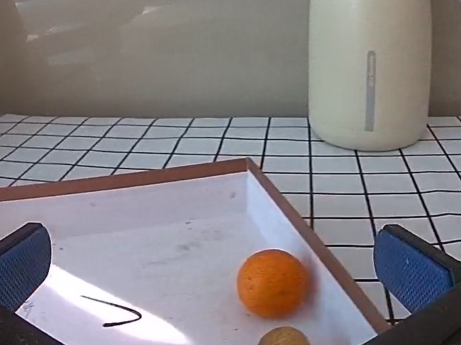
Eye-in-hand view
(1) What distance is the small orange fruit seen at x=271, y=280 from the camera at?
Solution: 255mm
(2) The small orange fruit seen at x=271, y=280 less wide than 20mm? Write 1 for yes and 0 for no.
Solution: 0
